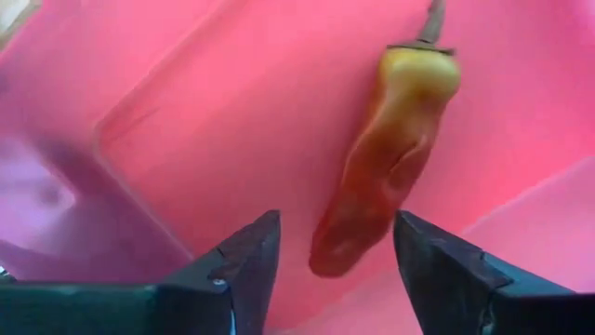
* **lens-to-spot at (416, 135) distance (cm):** 12
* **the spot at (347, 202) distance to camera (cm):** 14
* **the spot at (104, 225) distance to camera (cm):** 16
